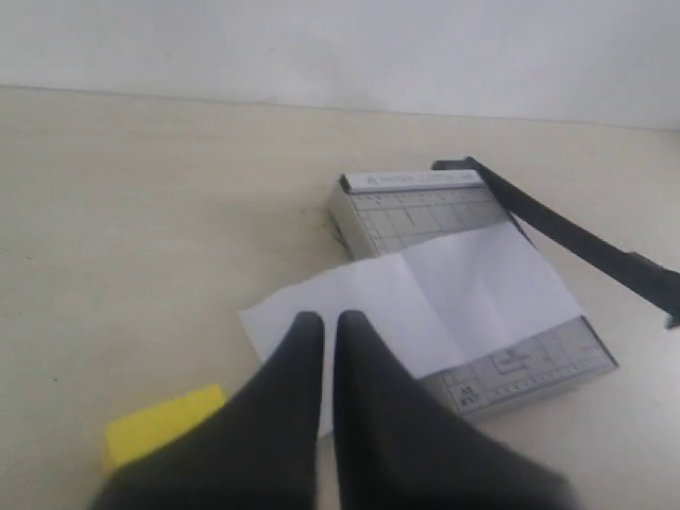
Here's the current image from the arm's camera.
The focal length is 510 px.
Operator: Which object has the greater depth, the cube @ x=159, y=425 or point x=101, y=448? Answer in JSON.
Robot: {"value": "point x=101, y=448"}
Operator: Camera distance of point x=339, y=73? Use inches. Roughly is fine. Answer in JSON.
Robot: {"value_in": 22}
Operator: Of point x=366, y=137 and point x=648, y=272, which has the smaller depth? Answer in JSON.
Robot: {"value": "point x=648, y=272"}
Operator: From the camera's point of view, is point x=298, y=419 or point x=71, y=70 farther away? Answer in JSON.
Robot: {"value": "point x=71, y=70"}
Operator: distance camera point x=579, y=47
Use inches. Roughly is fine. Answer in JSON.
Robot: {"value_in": 26}
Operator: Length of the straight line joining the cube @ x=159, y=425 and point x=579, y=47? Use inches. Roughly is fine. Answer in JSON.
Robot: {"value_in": 26}
